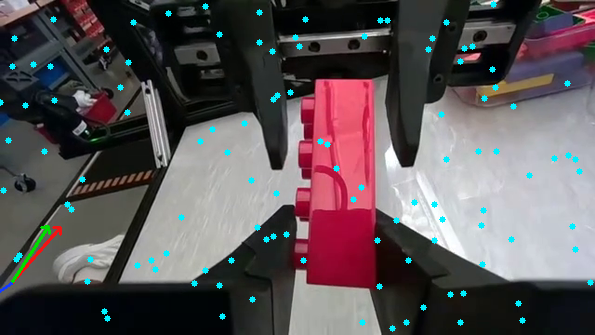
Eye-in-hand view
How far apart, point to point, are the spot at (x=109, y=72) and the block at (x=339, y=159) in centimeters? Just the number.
423.4
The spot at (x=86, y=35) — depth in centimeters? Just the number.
318.2
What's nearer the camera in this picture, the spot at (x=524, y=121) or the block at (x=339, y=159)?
block at (x=339, y=159)
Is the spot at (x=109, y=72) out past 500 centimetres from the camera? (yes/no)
No.
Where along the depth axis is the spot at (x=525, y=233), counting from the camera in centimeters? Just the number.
26.6
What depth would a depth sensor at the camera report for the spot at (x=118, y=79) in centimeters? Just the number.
339.1
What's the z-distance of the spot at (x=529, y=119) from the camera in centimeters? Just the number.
36.0
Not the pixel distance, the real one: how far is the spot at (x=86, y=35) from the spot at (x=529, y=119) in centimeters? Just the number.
401.9
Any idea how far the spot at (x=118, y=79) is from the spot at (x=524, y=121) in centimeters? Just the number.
392.0
